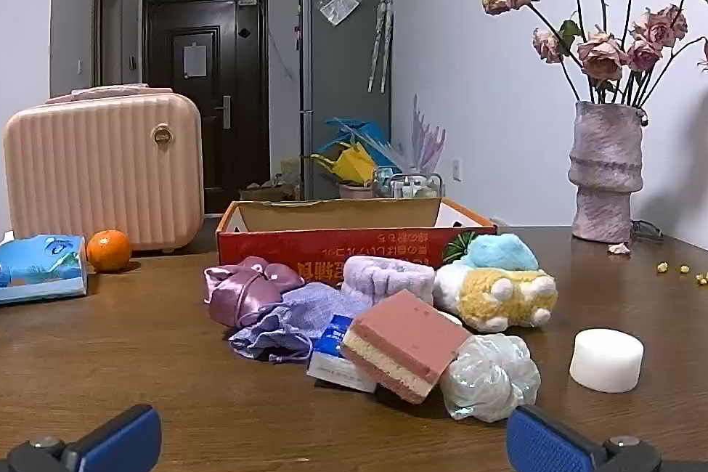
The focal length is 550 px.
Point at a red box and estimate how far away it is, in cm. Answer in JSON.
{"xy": [308, 237], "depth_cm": 61.4}
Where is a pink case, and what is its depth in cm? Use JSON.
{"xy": [114, 155], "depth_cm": 73.6}
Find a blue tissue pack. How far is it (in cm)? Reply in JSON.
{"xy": [38, 266], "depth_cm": 57.9}
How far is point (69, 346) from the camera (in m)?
0.47
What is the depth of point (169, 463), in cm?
31.3
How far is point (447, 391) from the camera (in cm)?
36.8
